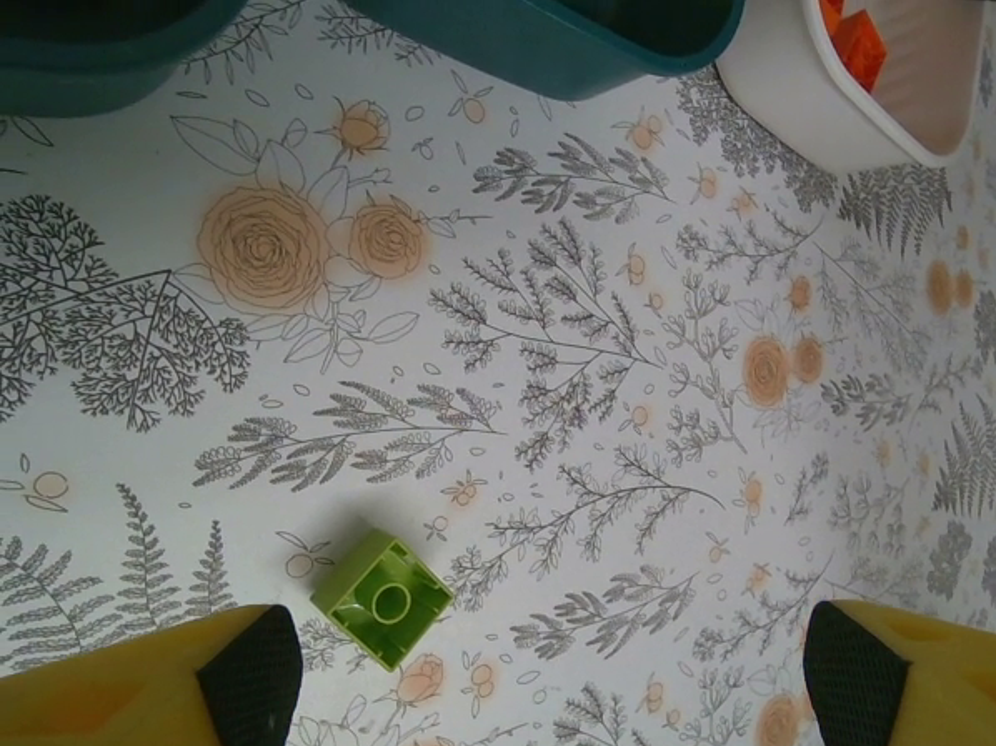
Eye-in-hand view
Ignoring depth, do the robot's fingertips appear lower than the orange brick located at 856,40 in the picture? yes
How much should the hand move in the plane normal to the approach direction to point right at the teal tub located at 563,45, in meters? 0.006 to the right / 0.083 up
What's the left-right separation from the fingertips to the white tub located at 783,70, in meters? 0.111 to the right
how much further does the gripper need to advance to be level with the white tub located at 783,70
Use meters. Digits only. 0.265
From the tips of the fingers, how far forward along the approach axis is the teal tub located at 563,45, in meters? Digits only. 0.168
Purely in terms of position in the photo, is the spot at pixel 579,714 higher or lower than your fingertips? lower
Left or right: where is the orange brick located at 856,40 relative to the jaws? right
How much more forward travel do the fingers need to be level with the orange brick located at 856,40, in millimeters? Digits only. 345
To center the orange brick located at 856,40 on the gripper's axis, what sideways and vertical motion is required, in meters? 0.177 to the right / 0.094 up
